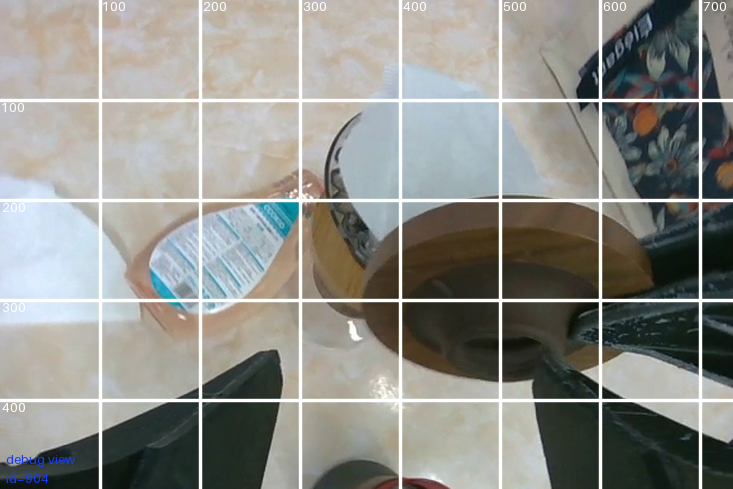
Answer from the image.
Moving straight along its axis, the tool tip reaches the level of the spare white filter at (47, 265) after 6.7 inches.
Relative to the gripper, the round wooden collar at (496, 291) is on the right.
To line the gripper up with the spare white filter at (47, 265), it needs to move 10.3 inches to the left.
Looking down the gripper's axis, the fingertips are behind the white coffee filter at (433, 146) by 6.1 inches.
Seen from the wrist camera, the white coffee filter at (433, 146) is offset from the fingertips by 0.6 inches to the right.
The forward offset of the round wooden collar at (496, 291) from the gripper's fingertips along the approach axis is 0.8 inches.
